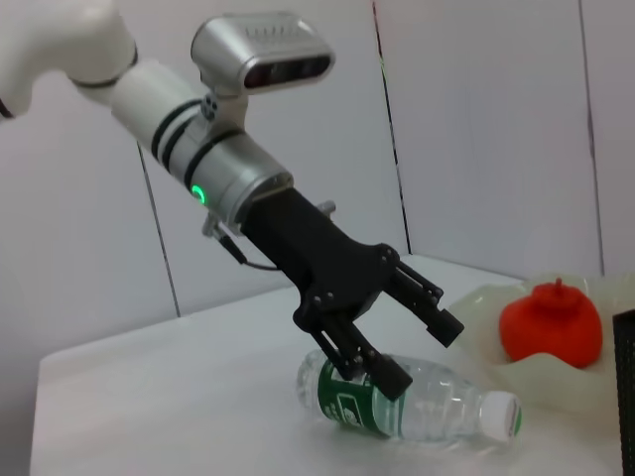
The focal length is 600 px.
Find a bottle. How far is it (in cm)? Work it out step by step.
Location: (442, 407)
Edge pixels: (296, 380), (521, 418)
Span in the image = √((521 − 296)² + (418 − 380)²) = 228 px
Real span ≈ 17.8 cm
Depth = focal length × real span ÷ span in the image = 600 × 17.8 ÷ 228 = 46.8 cm
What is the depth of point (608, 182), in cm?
64.7
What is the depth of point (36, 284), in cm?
84.3
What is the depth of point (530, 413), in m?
0.477
